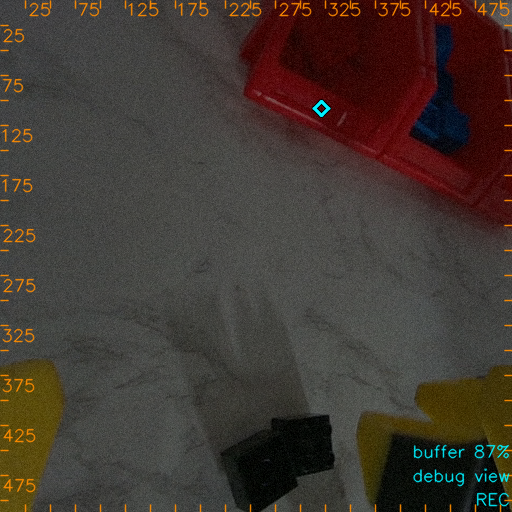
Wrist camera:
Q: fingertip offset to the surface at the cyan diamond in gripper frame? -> right 0.034 metres / up 0.016 metres / forward 0.246 metres
